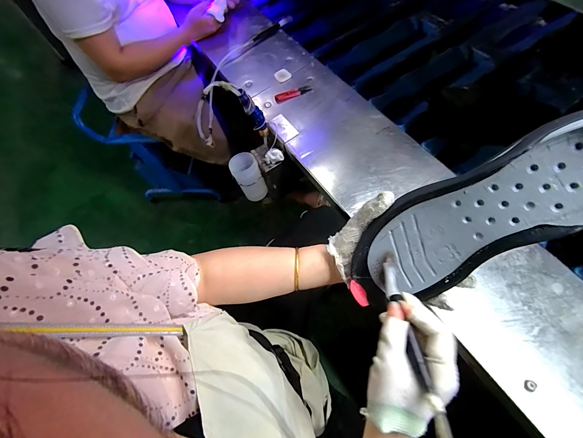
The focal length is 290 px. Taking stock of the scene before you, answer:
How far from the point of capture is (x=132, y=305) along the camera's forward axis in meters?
0.247

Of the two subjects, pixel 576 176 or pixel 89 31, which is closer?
pixel 576 176

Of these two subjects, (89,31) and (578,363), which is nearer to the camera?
(578,363)

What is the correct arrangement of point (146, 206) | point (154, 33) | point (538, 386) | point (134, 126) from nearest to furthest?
point (538, 386) → point (154, 33) → point (134, 126) → point (146, 206)

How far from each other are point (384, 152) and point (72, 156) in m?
1.618

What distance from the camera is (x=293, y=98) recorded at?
30.70 inches

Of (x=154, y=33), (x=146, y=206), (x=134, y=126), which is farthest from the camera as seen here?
(x=146, y=206)

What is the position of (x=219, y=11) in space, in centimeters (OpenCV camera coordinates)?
(-21.3, -61.3, 86.6)

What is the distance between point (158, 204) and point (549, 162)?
60.79 inches

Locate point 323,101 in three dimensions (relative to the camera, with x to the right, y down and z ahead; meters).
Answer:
(0.082, -0.302, 0.755)

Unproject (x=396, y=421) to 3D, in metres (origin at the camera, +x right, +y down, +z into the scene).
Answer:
(0.092, 0.177, 0.256)

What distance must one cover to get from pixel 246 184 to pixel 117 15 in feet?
2.010

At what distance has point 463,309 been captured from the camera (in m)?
0.496

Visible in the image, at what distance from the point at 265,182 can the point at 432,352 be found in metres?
0.615

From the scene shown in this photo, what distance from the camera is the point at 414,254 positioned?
35.2cm

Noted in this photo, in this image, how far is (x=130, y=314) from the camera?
24.4 cm

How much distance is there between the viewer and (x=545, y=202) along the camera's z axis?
28.3cm

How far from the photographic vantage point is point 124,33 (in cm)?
86.6

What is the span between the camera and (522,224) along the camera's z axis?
0.295 meters

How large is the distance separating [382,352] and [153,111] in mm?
1032

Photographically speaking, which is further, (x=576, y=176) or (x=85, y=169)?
(x=85, y=169)

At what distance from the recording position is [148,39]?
90.9 centimetres

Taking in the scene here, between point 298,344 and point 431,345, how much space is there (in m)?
0.253
